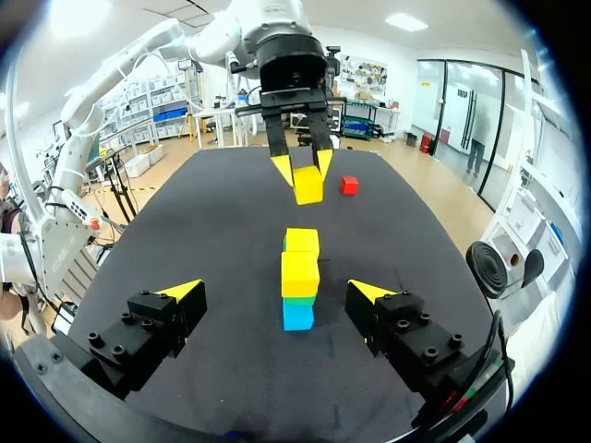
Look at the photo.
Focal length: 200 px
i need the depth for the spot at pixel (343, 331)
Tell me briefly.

Maybe 0.18 m.

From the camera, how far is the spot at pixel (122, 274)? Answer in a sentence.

It's roughly 0.23 m from the lens.

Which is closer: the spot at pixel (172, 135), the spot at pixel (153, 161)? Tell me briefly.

Looks like the spot at pixel (153, 161).

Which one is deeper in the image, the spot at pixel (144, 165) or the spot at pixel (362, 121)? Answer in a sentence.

That would be the spot at pixel (362, 121).

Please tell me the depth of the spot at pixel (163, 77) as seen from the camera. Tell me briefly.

Approximately 2.97 m.

